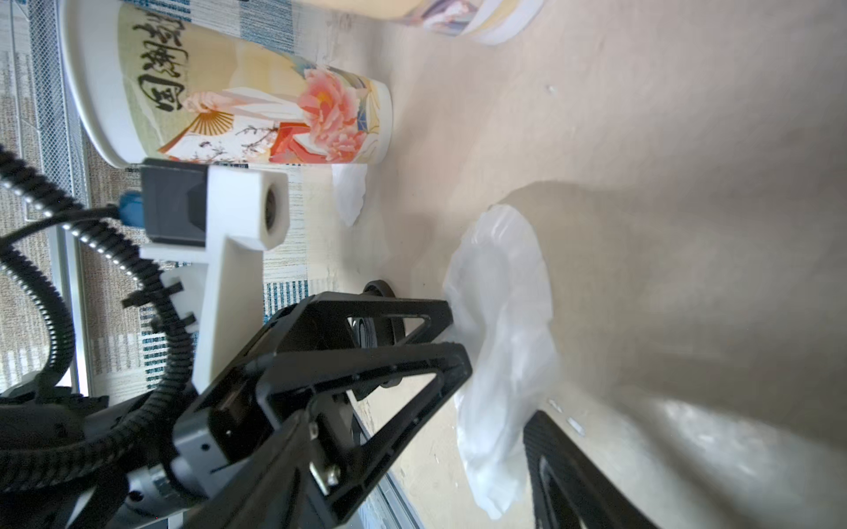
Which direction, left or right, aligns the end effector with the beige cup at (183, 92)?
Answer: left
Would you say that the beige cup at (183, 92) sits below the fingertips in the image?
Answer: no
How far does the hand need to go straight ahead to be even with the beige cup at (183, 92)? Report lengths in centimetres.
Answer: 12.1
